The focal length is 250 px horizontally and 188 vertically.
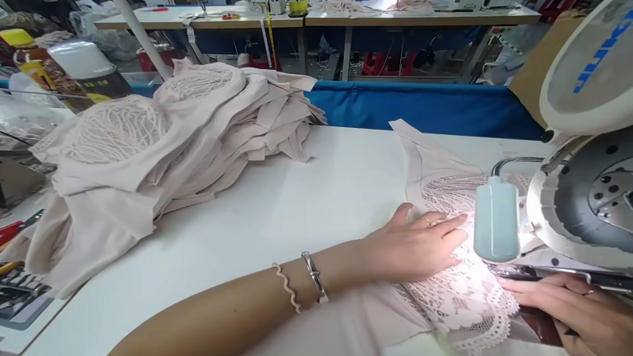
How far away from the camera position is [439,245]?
0.270m

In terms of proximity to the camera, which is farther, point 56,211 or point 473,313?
point 56,211

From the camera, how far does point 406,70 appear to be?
7.219ft

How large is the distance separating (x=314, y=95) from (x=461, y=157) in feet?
1.541

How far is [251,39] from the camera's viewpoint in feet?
5.071

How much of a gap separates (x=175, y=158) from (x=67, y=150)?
131 mm

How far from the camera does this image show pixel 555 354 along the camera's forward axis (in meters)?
0.218

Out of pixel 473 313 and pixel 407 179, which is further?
pixel 407 179

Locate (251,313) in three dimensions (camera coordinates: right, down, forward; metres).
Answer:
(-0.054, 0.148, 0.190)

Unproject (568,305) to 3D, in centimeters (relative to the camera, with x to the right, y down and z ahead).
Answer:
(21.6, 14.6, 20.6)

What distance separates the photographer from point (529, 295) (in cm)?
22.5

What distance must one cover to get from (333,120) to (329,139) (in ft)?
0.976

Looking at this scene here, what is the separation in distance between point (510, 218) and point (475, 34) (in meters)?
1.950

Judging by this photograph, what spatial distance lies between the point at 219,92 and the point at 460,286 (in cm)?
42.4

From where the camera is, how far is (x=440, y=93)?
67.4 cm

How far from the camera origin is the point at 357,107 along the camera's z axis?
74.3 centimetres

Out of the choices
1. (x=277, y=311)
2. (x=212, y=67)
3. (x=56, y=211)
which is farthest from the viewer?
(x=212, y=67)

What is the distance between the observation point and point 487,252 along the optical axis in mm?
182

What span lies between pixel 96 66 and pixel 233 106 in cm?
22.5

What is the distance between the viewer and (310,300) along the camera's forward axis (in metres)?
0.210

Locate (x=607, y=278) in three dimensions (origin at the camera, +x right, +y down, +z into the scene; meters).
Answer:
(0.189, 0.087, 0.159)

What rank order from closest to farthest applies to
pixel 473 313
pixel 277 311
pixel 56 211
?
pixel 277 311 → pixel 473 313 → pixel 56 211
